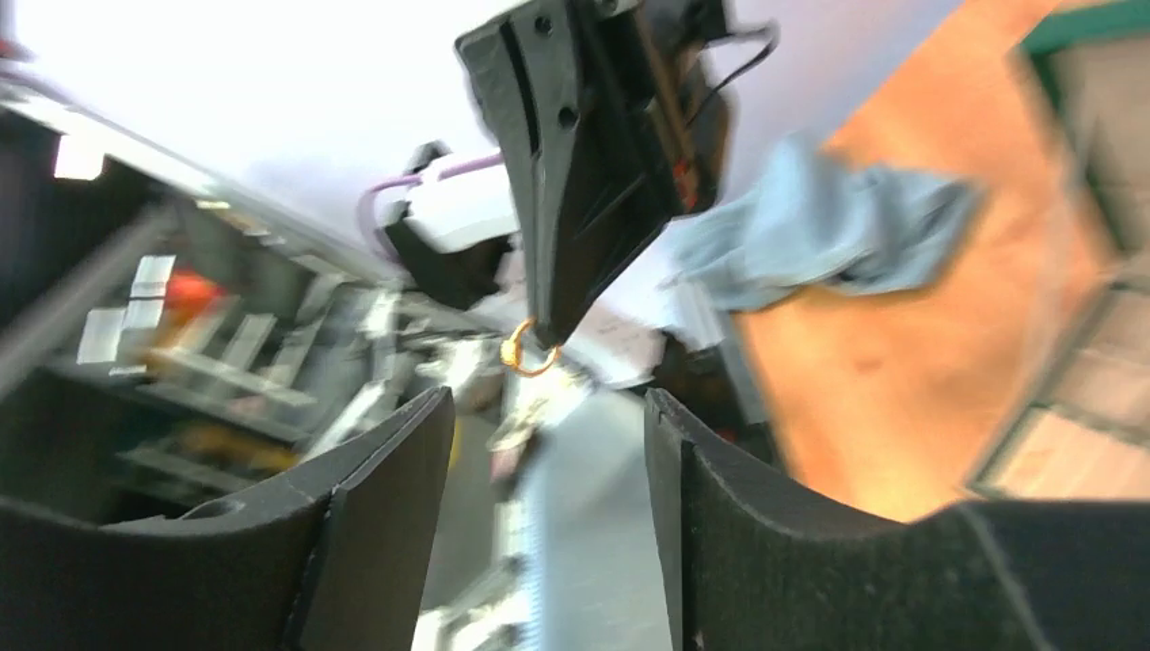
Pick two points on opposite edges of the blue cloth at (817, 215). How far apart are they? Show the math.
True size ≈ 38.2 cm
Opposite edges: (669, 235), (981, 195)
Apparent size = sqrt((981 - 669)^2 + (235 - 195)^2) = 315 px
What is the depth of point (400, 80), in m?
0.715
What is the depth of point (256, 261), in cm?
80.6
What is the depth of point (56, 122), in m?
0.755
